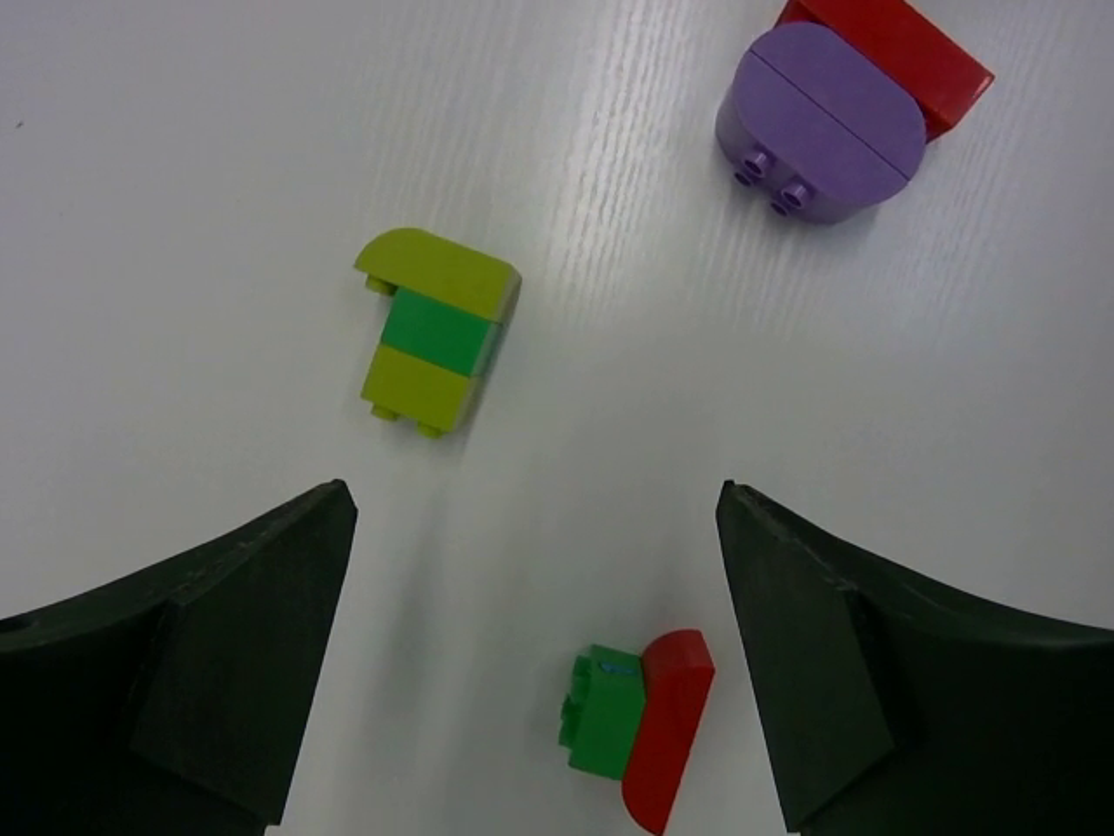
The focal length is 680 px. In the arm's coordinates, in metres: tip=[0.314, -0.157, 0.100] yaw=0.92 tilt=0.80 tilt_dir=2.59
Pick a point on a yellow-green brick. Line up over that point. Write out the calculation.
Yellow-green brick: at (423, 262)
Spot straight below the gripper: (573, 449)
Gap right in the picture ~ -0.044 m
Gap up in the picture ~ 0.062 m
Picture right, in the arm's axes = (cos(yaw), sin(yaw)) = (cos(0.92), sin(0.92)) = (0.606, 0.796)
Picture up, in the arm's axes = (-sin(yaw), cos(yaw)) = (-0.796, 0.606)
Move = gap right * picture right + gap up * picture up = -0.044 * (0.606, 0.796) + 0.062 * (-0.796, 0.606) = (-0.076, 0.003) m
Goal = tip + move = (0.314, -0.157) + (-0.076, 0.003) = (0.238, -0.154) m
Length of the move = sqrt((-0.076)**2 + 0.003**2) = 0.076 m
Lined up to begin with (within 0.02 m)? 0.076 >= 0.02, so no
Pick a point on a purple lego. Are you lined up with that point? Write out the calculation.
Purple lego: at (818, 129)
Spot straight below the gripper: (573, 449)
Gap right in the picture ~ 0.078 m
Gap up in the picture ~ 0.100 m
Picture right, in the arm's axes = (cos(yaw), sin(yaw)) = (cos(0.92), sin(0.92)) = (0.606, 0.796)
Picture up, in the arm's axes = (-sin(yaw), cos(yaw)) = (-0.796, 0.606)
Move = gap right * picture right + gap up * picture up = 0.078 * (0.606, 0.796) + 0.100 * (-0.796, 0.606) = (-0.032, 0.123) m
Goal = tip + move = (0.314, -0.157) + (-0.032, 0.123) = (0.282, -0.034) m
Length of the move = sqrt((-0.032)**2 + 0.123**2) = 0.127 m
Lined up (within 0.02 m)? 0.127 >= 0.02, so no
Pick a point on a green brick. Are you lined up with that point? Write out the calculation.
Green brick: at (601, 713)
Spot straight below the gripper: (573, 449)
Gap right in the picture ~ 0.011 m
Gap up in the picture ~ -0.085 m
Picture right, in the arm's axes = (cos(yaw), sin(yaw)) = (cos(0.92), sin(0.92)) = (0.606, 0.796)
Picture up, in the arm's axes = (-sin(yaw), cos(yaw)) = (-0.796, 0.606)
Move = gap right * picture right + gap up * picture up = 0.011 * (0.606, 0.796) + (-0.085) * (-0.796, 0.606) = (0.074, -0.043) m
Goal = tip + move = (0.314, -0.157) + (0.074, -0.043) = (0.388, -0.200) m
Length of the move = sqrt(0.074**2 + (-0.043)**2) = 0.086 m
Lined up (within 0.02 m)? 0.086 >= 0.02, so no
